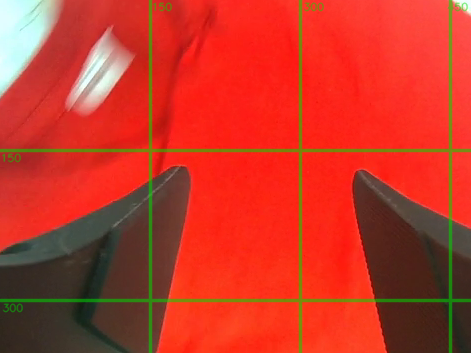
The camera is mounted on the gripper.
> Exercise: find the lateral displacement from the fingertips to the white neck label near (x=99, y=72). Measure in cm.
It comes to 7.9 cm to the left.
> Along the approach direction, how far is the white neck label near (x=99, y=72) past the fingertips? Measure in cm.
Around 5.5 cm to go.
